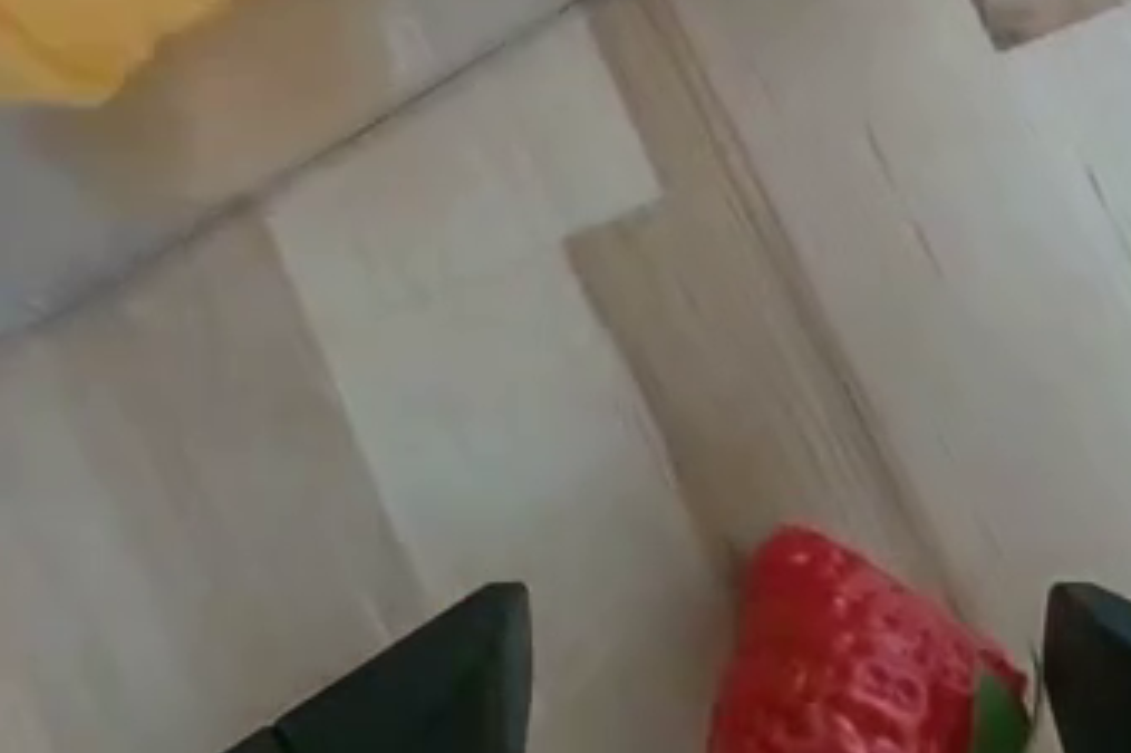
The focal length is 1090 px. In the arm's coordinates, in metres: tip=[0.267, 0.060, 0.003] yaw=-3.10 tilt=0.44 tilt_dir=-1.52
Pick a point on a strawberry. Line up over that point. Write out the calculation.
Strawberry: at (844, 714)
Where the gripper would land: (821, 633)
Gap right in the image ≈ 0.002 m
Gap up in the image ≈ -0.006 m
Image right, in the arm's axes = (cos(yaw), sin(yaw)) = (cos(-3.10), sin(-3.10)) = (-0.999, -0.042)
Image up, in the arm's axes = (-sin(yaw), cos(yaw)) = (0.042, -0.999)
Move = gap right · image right + gap up · image up = 0.002 · (-0.999, -0.042) + (-0.006) · (0.042, -0.999) = (-0.002, 0.006) m
New position = tip + move = (0.267, 0.060) + (-0.002, 0.006) = (0.265, 0.066) m
Distance to move = √((-0.002)² + 0.006²) = 0.006 m
Lined up to begin with (within 0.02 m)? 0.006 < 0.02, so yes
